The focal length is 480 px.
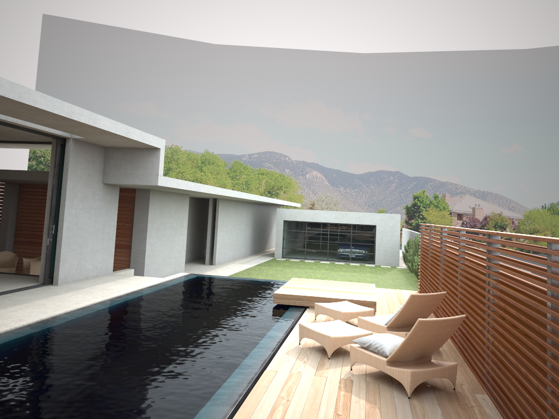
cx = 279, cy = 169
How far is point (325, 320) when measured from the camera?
27.6 ft

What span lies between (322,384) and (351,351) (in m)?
0.70

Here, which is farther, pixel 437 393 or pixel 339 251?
pixel 339 251

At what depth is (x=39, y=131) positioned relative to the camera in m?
10.1

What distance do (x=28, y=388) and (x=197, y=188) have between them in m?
10.0

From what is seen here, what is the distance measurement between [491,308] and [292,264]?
1883cm

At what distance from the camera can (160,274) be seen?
51.8 feet

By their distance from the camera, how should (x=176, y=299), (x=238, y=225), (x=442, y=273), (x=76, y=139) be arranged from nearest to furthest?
(x=442, y=273), (x=176, y=299), (x=76, y=139), (x=238, y=225)

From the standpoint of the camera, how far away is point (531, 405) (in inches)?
154

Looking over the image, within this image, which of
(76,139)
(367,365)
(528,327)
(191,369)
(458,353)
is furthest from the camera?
(76,139)

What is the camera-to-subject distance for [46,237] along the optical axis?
10.7 m

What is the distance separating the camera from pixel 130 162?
12.1 meters

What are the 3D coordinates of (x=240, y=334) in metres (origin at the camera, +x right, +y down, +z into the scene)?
(-0.58, 2.47, 7.21)

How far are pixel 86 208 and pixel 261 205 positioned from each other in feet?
62.2

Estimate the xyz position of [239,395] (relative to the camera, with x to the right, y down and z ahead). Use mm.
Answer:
(-401, 2260, 4817)

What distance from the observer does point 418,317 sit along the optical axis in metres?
6.96

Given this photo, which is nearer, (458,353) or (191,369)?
(191,369)

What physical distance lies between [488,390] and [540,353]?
1887 mm

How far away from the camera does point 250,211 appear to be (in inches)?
1084

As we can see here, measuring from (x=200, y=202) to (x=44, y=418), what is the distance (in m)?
19.6

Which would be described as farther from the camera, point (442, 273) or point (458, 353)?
point (442, 273)

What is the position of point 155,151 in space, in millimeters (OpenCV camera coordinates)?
(-3081, -424, 11969)

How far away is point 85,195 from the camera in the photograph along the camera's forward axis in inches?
451
